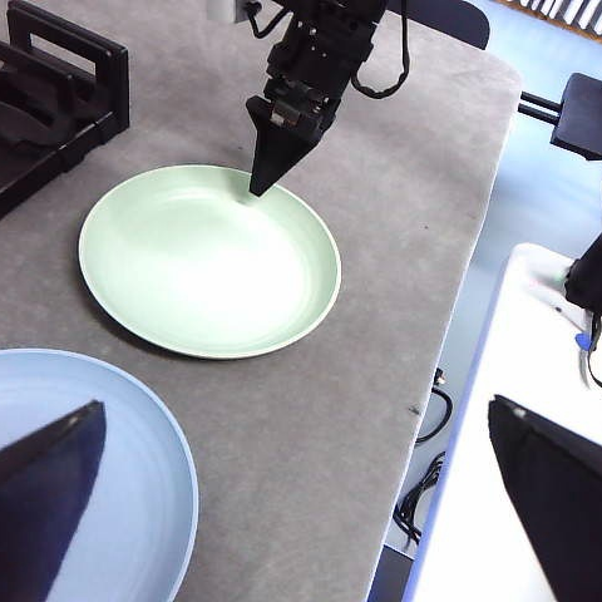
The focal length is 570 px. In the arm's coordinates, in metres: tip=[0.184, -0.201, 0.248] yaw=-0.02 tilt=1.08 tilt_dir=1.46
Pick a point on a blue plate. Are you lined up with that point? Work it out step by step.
Blue plate: pixel (49, 403)
Where the gripper would land, going straight down: below the picture
Gap right in the picture: about -0.121 m
Gap up in the picture: about 0.128 m
Picture right, in the arm's axes = (cos(yaw), sin(yaw)) = (cos(-0.02), sin(-0.02)) = (1.000, -0.020)
Picture up, in the arm's axes = (-sin(yaw), cos(yaw)) = (0.020, 1.000)
Move = gap right * picture right + gap up * picture up = -0.121 * (1.000, -0.020) + 0.128 * (0.020, 1.000) = (-0.118, 0.130) m
Goal = tip + move = (0.184, -0.201) + (-0.118, 0.130) = (0.066, -0.071) m
Length of the move = sqrt((-0.118)^2 + 0.130^2) = 0.176 m
Lined up (within 0.02 m)? 0.176 >= 0.02, so no
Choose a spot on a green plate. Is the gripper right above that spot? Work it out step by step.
Green plate: pixel (206, 264)
Where the gripper would land, going straight down: below the picture
Gap right in the picture: about -0.038 m
Gap up in the picture: about 0.267 m
Picture right, in the arm's axes = (cos(yaw), sin(yaw)) = (cos(-0.02), sin(-0.02)) = (1.000, -0.020)
Picture up, in the arm's axes = (-sin(yaw), cos(yaw)) = (0.020, 1.000)
Move = gap right * picture right + gap up * picture up = -0.038 * (1.000, -0.020) + 0.267 * (0.020, 1.000) = (-0.033, 0.268) m
Goal = tip + move = (0.184, -0.201) + (-0.033, 0.268) = (0.151, 0.067) m
Length of the move = sqrt((-0.033)^2 + 0.268^2) = 0.270 m
Lined up (within 0.02 m)? 0.270 >= 0.02, so no
